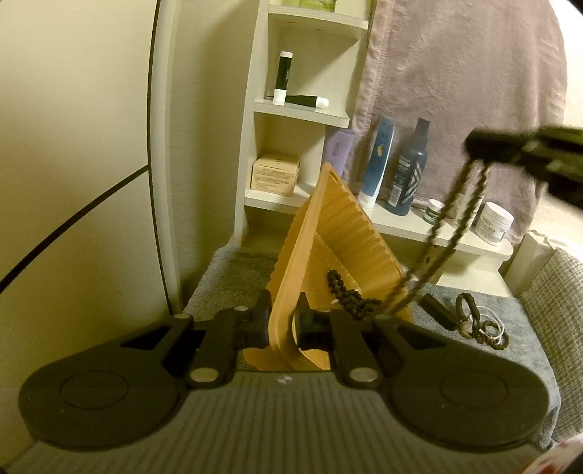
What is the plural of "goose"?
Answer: Geese
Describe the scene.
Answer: A dark gripper is in front of a golden-yellow, curved object with dark beads lying in it. Behind it are pale shelves with bottles, tubes and a small box, and a mauve cloth hangs at the back. More small items, including dark bands, lie on a grey cloth to the right.
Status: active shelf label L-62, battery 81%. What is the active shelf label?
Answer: The active shelf label is L-62.
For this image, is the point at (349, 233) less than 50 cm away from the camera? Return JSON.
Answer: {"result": true}
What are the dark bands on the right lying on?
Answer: They are lying on a grey cloth-like surface.
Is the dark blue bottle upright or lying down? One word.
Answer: Upright
